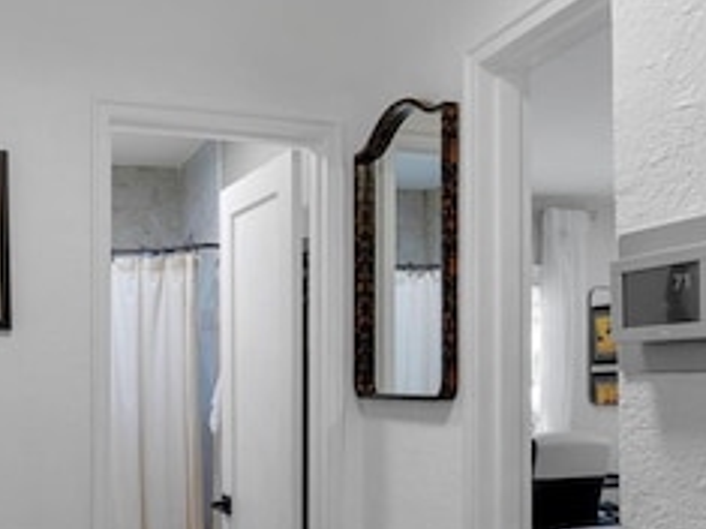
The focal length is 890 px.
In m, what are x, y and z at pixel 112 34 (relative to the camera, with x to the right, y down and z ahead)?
(-0.68, -0.64, 2.55)

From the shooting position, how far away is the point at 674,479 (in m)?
1.08

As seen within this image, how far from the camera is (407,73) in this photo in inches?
100

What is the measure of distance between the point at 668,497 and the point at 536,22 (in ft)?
3.97

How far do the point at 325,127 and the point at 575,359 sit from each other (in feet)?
13.8

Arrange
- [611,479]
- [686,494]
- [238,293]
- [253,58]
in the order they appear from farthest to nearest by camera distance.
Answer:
[611,479] > [238,293] > [253,58] > [686,494]

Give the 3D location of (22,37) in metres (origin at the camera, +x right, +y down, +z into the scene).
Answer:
(-0.91, -0.61, 2.45)

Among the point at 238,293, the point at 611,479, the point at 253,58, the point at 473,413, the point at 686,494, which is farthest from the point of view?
the point at 611,479

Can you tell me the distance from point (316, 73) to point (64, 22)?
29.6 inches

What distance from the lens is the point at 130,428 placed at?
419cm

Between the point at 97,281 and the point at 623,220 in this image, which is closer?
the point at 623,220

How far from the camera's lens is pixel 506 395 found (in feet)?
6.86

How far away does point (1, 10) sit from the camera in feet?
7.98

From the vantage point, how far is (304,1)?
2.80 metres

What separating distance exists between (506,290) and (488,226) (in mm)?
154

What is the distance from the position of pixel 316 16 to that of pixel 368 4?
0.16 meters

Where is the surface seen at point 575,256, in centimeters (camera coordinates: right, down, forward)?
(155, -2, 664)

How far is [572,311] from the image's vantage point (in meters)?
6.56

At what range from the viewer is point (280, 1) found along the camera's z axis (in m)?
2.77

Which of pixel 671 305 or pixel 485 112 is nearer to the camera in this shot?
pixel 671 305

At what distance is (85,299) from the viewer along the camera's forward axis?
7.94 feet

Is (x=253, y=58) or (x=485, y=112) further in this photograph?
(x=253, y=58)

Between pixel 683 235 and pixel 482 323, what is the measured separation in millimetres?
1045
